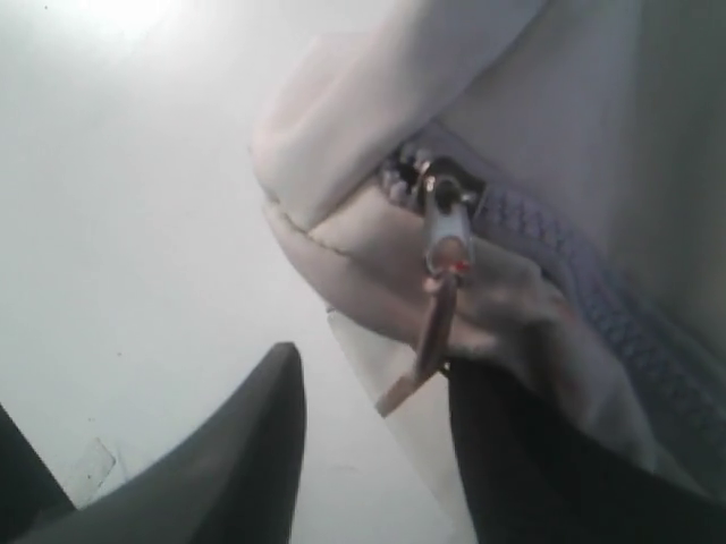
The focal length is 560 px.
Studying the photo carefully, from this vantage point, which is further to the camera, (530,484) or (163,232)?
(163,232)

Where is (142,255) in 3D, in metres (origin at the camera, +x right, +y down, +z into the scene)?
(-0.125, 0.005, 0.319)

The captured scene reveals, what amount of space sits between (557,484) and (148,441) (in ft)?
0.904

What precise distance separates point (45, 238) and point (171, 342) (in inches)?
4.89

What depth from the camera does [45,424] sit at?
0.326 metres

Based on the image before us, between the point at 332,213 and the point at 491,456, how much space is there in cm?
5.1

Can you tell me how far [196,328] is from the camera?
295 mm

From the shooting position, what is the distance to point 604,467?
7.1 centimetres

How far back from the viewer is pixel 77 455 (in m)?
0.312

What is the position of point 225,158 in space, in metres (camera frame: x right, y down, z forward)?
(-0.075, -0.048, 0.307)

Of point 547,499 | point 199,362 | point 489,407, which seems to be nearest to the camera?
point 547,499

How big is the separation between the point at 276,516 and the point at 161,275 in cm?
24.0

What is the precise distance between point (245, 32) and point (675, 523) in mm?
314

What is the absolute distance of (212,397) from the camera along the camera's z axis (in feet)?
0.932

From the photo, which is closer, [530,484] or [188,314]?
[530,484]

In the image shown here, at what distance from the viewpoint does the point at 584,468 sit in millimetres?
70

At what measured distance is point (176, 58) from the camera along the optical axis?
0.335 metres

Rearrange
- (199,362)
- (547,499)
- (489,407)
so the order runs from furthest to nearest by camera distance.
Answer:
(199,362)
(489,407)
(547,499)

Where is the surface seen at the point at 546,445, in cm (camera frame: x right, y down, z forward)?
(2.5, 2.7, 7.6)

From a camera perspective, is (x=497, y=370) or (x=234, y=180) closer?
(x=497, y=370)

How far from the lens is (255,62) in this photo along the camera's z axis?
0.309 m

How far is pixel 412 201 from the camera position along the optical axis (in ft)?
0.336

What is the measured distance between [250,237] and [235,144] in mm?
54
